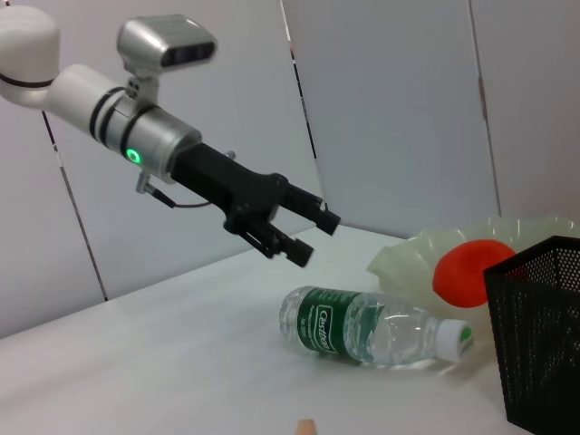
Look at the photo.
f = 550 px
[request] Looking at this photo, what's the depth of the bottle? No need to be exact.
[reply] 18 inches.
[request] Is the bottle more than 1 inch in width?
[reply] Yes.
[request] What's the real length of the bottle, longest dimension? No need to be exact.
[reply] 7 inches.
